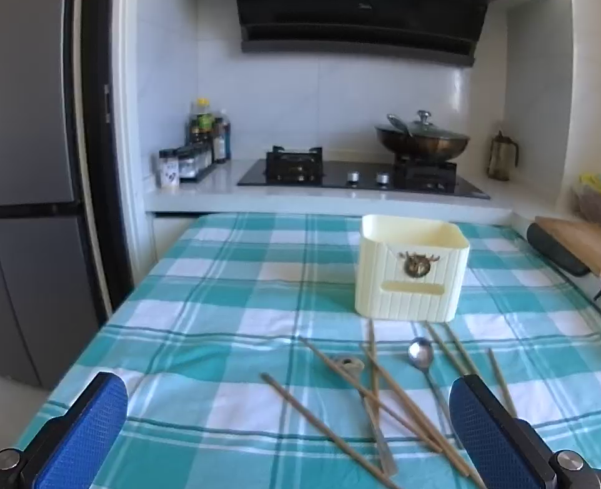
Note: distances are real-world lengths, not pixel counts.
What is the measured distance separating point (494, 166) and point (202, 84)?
1.202 metres

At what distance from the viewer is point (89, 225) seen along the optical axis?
97.5 cm

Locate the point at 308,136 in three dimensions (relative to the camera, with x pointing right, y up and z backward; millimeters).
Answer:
(33, 430, -1491)

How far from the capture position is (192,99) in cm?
136.6

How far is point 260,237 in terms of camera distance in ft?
2.875

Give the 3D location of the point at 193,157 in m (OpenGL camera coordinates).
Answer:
(-0.320, 0.267, -1.118)

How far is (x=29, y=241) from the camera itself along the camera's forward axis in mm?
1005

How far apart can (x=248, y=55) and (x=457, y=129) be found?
0.883 metres

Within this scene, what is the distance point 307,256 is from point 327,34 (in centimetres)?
91.7

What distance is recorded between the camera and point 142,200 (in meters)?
0.992

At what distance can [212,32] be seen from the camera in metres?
1.346

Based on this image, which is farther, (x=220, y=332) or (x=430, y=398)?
(x=220, y=332)

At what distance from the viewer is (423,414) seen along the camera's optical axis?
381mm

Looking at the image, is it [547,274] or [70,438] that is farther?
[547,274]

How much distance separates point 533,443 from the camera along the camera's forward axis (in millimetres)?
69

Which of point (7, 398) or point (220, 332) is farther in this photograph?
point (7, 398)

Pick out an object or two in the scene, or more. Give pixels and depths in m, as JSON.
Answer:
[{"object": "teal checked tablecloth", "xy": [226, 479], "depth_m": 0.303}, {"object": "cream utensil holder", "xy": [412, 267], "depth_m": 0.530}, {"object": "fridge", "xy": [1, 135], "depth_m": 0.886}, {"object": "metal spoon", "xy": [420, 354], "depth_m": 0.466}]

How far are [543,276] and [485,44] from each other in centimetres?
109.9
